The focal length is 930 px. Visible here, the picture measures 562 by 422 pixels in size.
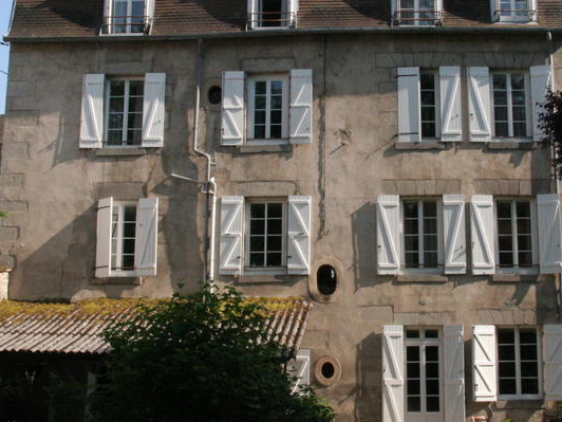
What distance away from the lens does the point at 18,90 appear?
18.3 metres

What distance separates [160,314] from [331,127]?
393 inches

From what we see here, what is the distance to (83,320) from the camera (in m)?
16.3

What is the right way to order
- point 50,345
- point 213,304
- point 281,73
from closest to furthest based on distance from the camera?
point 213,304 → point 50,345 → point 281,73

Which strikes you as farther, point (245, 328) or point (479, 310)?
point (479, 310)

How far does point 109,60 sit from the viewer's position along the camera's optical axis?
18134mm

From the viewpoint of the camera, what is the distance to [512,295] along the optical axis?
16688mm

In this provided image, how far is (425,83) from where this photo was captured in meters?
17.6

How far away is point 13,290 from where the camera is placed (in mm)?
17862

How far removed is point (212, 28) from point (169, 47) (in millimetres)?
942

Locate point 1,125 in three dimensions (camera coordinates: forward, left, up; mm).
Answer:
(34883, 10192, 3158)

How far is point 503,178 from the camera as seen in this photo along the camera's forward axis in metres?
16.9

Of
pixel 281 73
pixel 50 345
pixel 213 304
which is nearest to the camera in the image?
pixel 213 304

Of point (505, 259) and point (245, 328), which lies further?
point (505, 259)

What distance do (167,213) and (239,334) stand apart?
10.0 m

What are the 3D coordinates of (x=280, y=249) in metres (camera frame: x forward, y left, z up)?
(17.45, 0.00, -0.71)

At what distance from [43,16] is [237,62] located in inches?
155

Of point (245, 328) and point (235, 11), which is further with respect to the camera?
point (235, 11)

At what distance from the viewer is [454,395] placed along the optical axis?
16336 mm

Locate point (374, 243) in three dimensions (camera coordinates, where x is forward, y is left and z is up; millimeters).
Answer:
(17028, -1719, -602)

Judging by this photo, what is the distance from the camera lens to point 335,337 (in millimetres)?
16843

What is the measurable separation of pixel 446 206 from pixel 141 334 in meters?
9.94

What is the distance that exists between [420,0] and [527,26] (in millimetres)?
2081
